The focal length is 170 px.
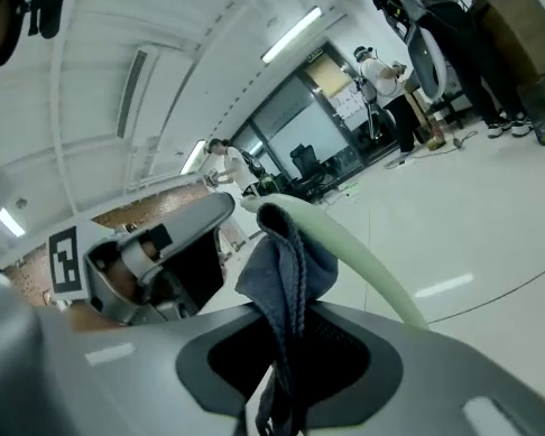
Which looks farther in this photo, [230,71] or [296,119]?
[296,119]

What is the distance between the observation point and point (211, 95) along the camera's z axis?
8.994 ft

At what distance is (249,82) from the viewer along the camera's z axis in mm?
2962

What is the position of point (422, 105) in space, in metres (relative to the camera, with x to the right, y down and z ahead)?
(2.127, -1.678, 1.627)

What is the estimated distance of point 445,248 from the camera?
13.11 inches

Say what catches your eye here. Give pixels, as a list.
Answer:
- cloth (284, 263)

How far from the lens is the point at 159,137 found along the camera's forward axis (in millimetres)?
2782

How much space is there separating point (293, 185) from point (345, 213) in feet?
6.20

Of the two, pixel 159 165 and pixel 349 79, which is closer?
pixel 349 79

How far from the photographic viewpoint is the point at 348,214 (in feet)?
4.03

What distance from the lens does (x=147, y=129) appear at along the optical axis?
238.8cm

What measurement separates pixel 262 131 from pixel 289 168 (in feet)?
3.72

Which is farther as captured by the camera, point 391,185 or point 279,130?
point 279,130

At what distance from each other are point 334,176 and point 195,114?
3134 millimetres

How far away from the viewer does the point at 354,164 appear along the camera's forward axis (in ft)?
10.25

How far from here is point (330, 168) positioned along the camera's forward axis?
3441mm

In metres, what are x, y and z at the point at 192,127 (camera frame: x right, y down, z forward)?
(-1.713, -1.882, 3.198)

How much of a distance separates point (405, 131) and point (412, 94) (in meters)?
0.91
